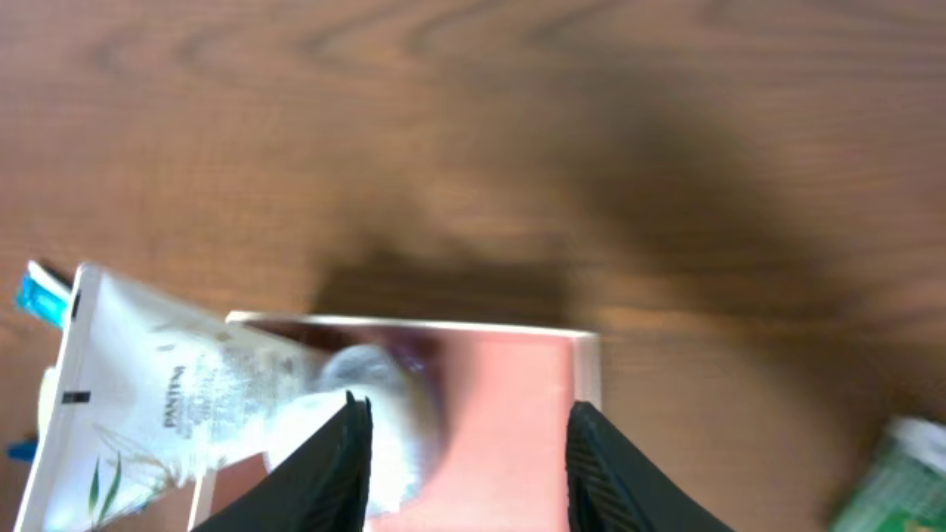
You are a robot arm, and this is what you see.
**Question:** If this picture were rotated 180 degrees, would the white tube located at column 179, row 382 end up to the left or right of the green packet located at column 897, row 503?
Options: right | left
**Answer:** right

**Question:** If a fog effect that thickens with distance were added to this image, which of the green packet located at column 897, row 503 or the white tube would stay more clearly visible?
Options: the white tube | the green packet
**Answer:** the white tube

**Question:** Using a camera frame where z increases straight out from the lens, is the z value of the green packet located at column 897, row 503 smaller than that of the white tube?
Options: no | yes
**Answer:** no

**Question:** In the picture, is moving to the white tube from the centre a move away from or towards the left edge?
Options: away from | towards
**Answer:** towards

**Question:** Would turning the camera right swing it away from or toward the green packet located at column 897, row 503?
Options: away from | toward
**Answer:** toward

